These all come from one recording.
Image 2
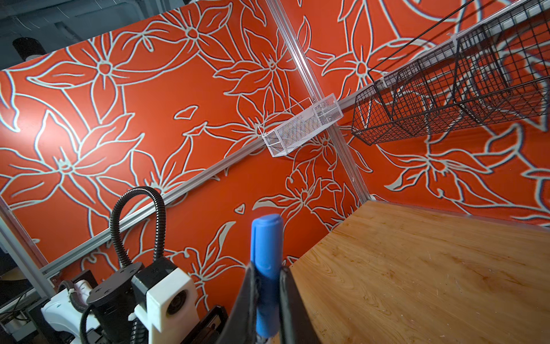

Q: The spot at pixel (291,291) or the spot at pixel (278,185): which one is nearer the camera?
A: the spot at pixel (291,291)
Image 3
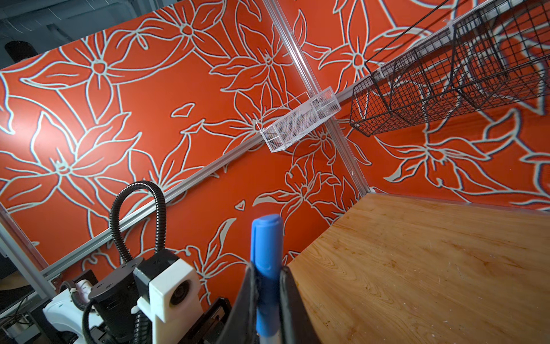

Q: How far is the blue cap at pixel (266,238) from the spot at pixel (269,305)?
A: 29 millimeters
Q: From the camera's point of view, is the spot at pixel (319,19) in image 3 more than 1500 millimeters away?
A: no
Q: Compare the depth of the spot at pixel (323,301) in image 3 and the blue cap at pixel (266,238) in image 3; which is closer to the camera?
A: the blue cap at pixel (266,238) in image 3
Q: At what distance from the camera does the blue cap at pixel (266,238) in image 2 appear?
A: 83 millimeters
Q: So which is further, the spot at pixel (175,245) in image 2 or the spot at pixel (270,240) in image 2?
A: the spot at pixel (175,245) in image 2
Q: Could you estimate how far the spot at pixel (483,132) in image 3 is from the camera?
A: 430 millimeters
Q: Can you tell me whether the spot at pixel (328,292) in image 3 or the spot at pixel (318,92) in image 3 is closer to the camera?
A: the spot at pixel (328,292) in image 3
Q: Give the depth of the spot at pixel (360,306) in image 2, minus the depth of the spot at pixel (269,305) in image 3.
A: 356 millimeters
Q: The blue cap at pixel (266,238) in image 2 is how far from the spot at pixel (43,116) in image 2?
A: 819 millimeters
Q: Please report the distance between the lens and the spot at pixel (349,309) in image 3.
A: 433 millimeters
